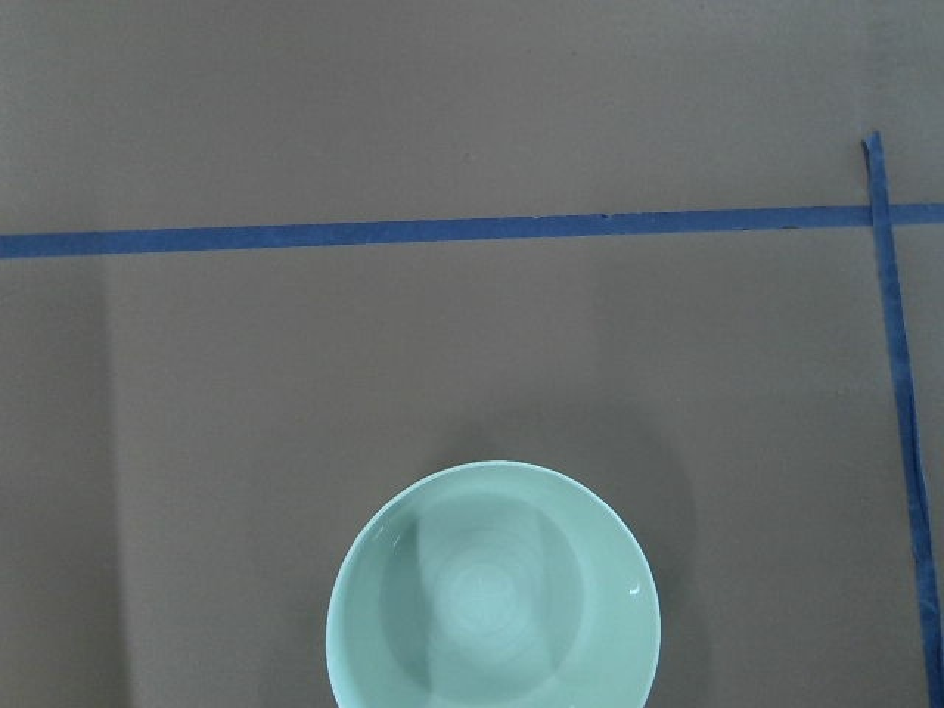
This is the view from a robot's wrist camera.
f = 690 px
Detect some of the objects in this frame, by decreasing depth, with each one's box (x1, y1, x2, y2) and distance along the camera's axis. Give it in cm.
- blue tape strip: [864, 133, 944, 708], 31.3 cm
- light green bowl: [326, 462, 661, 708], 28.4 cm
- blue tape strip: [0, 204, 944, 258], 28.2 cm

